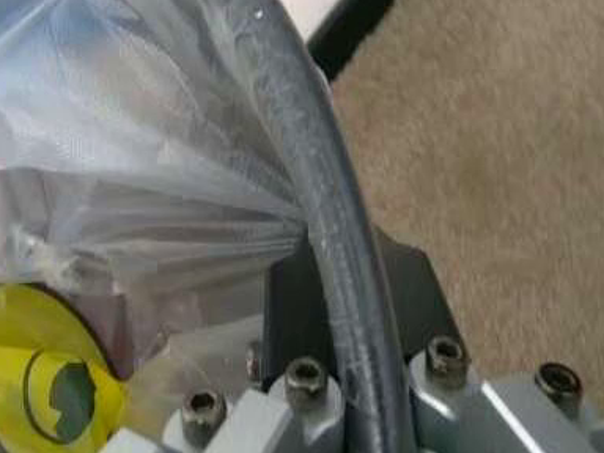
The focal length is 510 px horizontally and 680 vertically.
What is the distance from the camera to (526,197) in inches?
15.77

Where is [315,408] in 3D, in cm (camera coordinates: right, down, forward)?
(0.2, 2.3, 8.7)

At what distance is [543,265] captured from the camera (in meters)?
0.380

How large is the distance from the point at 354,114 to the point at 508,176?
15.9 centimetres

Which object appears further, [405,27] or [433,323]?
[405,27]

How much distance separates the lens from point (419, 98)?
0.476 metres

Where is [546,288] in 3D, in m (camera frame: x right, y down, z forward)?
(0.176, 0.034, 0.374)

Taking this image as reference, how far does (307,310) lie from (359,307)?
0.64 inches

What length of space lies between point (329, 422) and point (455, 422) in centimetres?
2.1

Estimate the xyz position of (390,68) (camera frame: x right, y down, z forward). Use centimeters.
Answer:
(8.6, -11.5, 50.2)

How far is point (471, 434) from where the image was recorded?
0.084 meters

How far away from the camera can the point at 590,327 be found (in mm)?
352

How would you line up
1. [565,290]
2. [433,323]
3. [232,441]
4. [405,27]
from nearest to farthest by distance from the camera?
[232,441] < [433,323] < [565,290] < [405,27]

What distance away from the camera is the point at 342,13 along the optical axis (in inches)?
19.53

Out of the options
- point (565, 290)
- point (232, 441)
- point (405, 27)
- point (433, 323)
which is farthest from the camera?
point (405, 27)

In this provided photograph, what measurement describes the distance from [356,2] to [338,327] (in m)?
0.442

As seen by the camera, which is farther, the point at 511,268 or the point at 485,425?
the point at 511,268

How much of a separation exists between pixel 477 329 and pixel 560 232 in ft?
0.262

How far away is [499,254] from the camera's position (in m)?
0.399

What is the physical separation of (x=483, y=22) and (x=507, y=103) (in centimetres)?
6.8

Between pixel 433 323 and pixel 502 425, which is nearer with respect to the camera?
pixel 502 425

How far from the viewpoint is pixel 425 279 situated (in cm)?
11.2

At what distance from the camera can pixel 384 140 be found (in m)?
0.484
